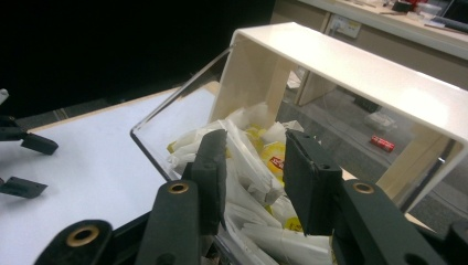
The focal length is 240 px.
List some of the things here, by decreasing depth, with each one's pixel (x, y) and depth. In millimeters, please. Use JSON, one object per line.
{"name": "white power outlet", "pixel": [343, 25], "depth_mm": 1347}
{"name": "white plastic bag", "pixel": [257, 114], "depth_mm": 201}
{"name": "white plastic bag", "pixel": [295, 125], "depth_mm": 198}
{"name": "white plastic bag", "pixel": [277, 131], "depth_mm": 187}
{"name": "white plastic bag", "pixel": [192, 136], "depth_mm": 157}
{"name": "white plastic bag", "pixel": [283, 210], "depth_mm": 135}
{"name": "white plastic bag", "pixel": [235, 193], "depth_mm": 129}
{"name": "white plastic bag", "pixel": [263, 184], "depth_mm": 116}
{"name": "white plastic bag", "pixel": [254, 253], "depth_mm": 110}
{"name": "white plastic bag", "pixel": [288, 246], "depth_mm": 107}

